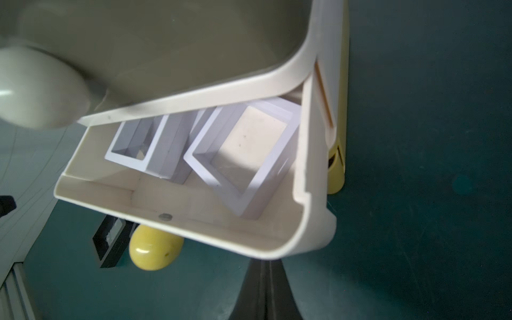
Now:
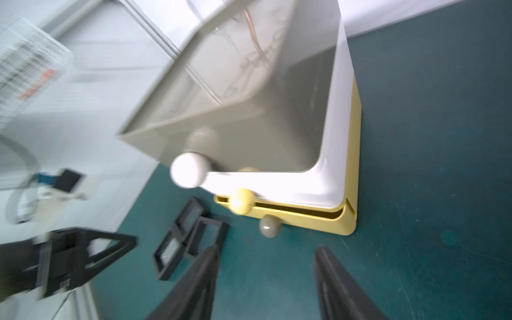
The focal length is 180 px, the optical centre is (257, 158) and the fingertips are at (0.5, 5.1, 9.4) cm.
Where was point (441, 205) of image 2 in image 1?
[451, 145]
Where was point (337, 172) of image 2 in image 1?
[328, 100]
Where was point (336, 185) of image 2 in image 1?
[327, 120]
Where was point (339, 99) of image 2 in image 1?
out of view
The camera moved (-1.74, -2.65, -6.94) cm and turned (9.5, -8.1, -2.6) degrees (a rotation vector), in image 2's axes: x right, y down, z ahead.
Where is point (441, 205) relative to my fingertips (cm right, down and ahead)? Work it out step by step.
Match in image 1: (451, 145)
Lens distortion: small
Without the rotation = (451, 145) rotated by (-9.5, 8.1, 2.6) degrees = (518, 187)
Parallax in x = 518 − 441 = 77 px
Pixels from centre = 518 − 257 = 261 px
Depth = (focal length × move right − pixels from centre × move ahead) ÷ parallax = (180 × (-1.74) − 261 × (-6.94)) ÷ 77 = (-313.2 − (-1811.34)) ÷ 77 = 1498.14 ÷ 77 = 19.5 cm
Right of the camera ≈ 20.1 cm
Down from the camera ≈ 4.8 cm
Offset = (right, down, depth) − fingertips = (20.1, 4.8, 19.5) − (0.5, 5.1, 9.4) = (19.6, -0.3, 10.1) cm
Between the fingers? no
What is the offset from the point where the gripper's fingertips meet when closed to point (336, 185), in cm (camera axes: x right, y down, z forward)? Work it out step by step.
Match in image 1: (327, 120)
Lens distortion: small, but non-square pixels can throw off triangulation
Depth ≈ 15.3 cm
Right of the camera = (x − centre x) × depth ÷ focal length = (336 − 257) × 15.3 ÷ 180 = 6.7 cm
Down from the camera = (y − centre y) × depth ÷ focal length = (185 − 158) × 15.3 ÷ 180 = 2.3 cm
Offset = (right, down, depth) − fingertips = (6.7, 2.3, 15.3) − (0.5, 5.1, 9.4) = (6.2, -2.8, 5.9) cm
Between the fingers? no
